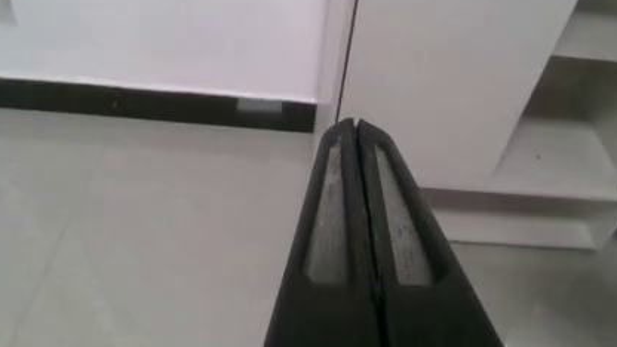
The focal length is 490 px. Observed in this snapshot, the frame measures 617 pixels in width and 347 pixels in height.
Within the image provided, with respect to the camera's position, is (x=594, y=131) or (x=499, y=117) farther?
(x=594, y=131)

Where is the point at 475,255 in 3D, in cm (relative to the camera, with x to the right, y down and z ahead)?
(24.2, 11.9, 69.7)

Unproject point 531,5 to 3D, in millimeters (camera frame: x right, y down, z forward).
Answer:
(206, -156, 433)

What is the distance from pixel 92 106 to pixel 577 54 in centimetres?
69.5

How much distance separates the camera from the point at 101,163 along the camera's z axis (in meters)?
0.726

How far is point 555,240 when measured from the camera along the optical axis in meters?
0.716

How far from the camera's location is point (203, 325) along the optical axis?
594mm

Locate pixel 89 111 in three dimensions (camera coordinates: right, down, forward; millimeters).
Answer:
(-353, -100, 777)

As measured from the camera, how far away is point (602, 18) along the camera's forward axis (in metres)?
0.609

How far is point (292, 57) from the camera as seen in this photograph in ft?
2.374

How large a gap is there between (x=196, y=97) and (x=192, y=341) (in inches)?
14.61

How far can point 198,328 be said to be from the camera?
59.1 cm

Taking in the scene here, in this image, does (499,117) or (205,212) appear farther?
(205,212)

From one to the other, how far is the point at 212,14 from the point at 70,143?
30.1 cm

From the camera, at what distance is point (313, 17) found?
0.680m

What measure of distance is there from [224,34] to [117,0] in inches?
5.98

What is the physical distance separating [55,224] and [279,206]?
307 mm

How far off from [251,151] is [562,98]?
49.2 cm

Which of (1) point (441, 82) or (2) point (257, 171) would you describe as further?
(2) point (257, 171)

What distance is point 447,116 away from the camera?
1.729ft

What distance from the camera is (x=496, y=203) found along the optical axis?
0.716 m
